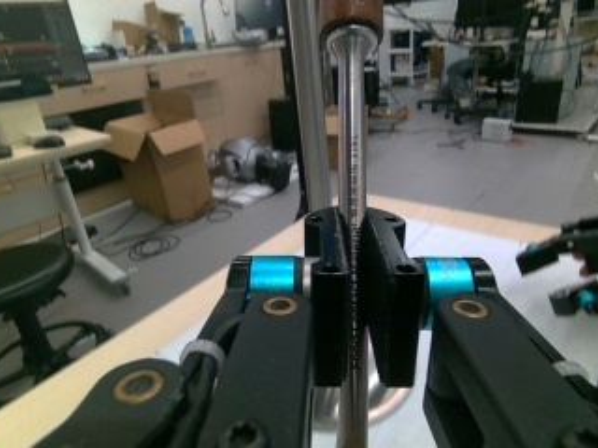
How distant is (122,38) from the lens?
2582mm

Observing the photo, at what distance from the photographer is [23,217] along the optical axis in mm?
1675

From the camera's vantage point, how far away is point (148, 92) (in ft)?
7.803

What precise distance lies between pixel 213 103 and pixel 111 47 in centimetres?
70.7

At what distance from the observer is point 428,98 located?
184.27 inches

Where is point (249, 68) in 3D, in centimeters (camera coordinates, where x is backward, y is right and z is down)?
(-304.0, -36.8, -116.6)

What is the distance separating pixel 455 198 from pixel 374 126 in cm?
179.2

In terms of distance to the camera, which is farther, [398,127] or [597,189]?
[398,127]

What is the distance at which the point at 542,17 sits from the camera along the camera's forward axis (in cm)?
345.2

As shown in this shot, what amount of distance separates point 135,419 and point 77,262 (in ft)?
7.013

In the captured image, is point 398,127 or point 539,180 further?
point 398,127

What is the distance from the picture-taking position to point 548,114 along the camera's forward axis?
3.206m

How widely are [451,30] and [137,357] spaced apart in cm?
439.7

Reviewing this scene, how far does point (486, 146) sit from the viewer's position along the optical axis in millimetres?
3049

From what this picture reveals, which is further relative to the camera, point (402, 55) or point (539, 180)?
point (402, 55)

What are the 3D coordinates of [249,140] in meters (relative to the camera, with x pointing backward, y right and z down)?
(-2.644, -0.318, -0.539)

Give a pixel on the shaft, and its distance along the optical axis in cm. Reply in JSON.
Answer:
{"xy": [352, 140], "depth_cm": 9.6}

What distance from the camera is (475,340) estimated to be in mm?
61
